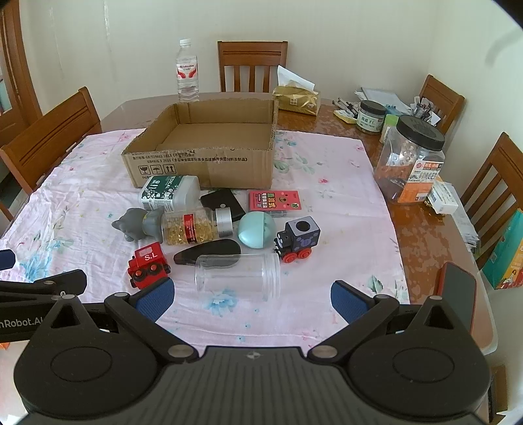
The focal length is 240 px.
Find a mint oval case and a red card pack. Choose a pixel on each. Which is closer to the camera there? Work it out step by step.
Mint oval case: at (257, 234), depth ~ 31.2 cm
Red card pack: at (272, 200), depth ~ 36.9 cm
Compare the depths: 31.2 < 36.9
Closer to the camera: mint oval case
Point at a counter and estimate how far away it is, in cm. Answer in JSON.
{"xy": [421, 229], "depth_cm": 34.5}
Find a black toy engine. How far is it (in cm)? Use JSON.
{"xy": [297, 240], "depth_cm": 27.8}
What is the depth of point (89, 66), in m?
1.13
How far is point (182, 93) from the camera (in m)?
0.61
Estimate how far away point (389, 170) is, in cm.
37.4
